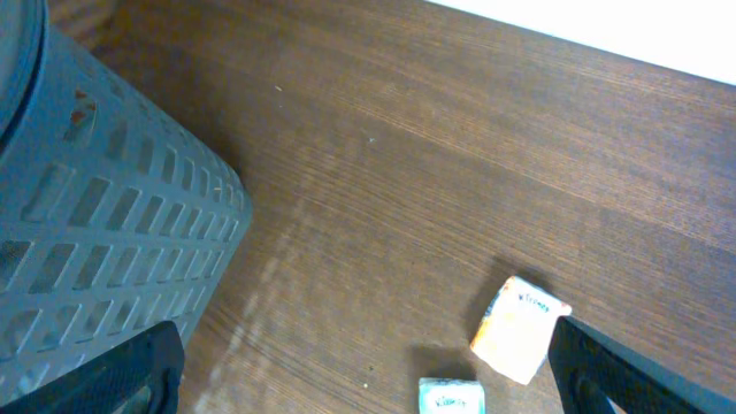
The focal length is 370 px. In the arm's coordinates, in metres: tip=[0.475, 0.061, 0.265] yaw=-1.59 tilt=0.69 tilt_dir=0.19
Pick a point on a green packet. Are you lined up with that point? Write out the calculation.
Green packet: pixel (449, 396)
Going straight down, the gripper lands at: (414, 303)
Offset right in the image ≈ 0.029 m
Offset up in the image ≈ -0.074 m
Image right, in the arm's axes = (cos(yaw), sin(yaw)) = (cos(-1.59), sin(-1.59)) = (-0.019, -1.000)
Image up, in the arm's axes = (-sin(yaw), cos(yaw)) = (1.000, -0.019)
Move = offset right × image right + offset up × image up = 0.029 × (-0.019, -1.000) + (-0.074) × (1.000, -0.019) = (-0.075, -0.028) m
Target = tip + move = (0.475, 0.061) + (-0.075, -0.028) = (0.400, 0.033) m
Length of the move = √((-0.075)² + (-0.028)²) = 0.080 m
Lined up (within 0.02 m)? 0.080 ≥ 0.02, so no
